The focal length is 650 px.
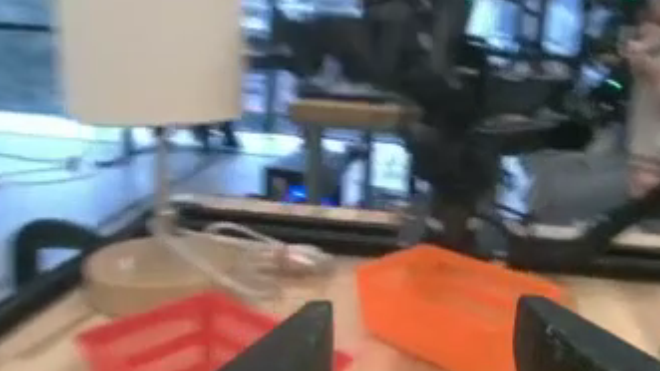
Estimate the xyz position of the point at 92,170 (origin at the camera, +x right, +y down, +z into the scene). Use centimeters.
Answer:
(-164.4, -9.8, 462.6)

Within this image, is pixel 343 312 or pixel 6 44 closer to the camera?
pixel 343 312

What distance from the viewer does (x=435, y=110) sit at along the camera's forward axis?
68.0cm

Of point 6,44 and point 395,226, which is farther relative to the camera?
point 6,44

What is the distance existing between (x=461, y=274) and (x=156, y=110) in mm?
299

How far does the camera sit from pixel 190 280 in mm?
592

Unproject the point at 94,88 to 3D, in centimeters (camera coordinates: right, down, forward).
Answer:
(-19.0, -7.8, 54.2)

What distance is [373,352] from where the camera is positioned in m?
0.533

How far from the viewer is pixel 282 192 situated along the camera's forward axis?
2.812 meters

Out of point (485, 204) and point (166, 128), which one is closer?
point (166, 128)

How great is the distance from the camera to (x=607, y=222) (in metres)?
0.698

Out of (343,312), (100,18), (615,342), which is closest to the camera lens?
(615,342)

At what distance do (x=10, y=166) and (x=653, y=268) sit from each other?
14.621 feet

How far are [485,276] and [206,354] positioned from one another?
246 millimetres

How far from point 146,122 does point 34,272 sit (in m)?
0.271

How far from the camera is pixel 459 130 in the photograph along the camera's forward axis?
68.1cm

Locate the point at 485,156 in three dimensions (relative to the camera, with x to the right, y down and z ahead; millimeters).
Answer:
(169, -31, 692)

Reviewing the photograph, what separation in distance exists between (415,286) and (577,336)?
52.9 centimetres

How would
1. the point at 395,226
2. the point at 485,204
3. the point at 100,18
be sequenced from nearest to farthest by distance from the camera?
the point at 100,18 → the point at 485,204 → the point at 395,226

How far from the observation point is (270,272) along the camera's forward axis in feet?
2.266

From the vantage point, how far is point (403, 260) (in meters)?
0.601

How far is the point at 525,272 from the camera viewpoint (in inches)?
28.31
